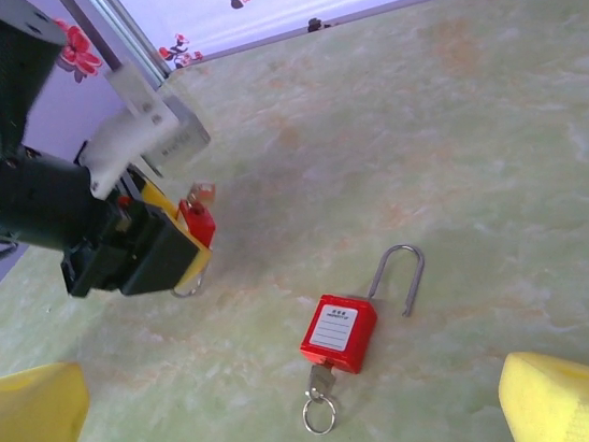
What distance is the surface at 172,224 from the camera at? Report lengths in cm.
27.0
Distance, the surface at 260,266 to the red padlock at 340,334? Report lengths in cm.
12.6
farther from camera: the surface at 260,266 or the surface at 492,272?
surface at 260,266
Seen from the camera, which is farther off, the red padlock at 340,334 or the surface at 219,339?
surface at 219,339
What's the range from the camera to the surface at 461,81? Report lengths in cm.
41.7
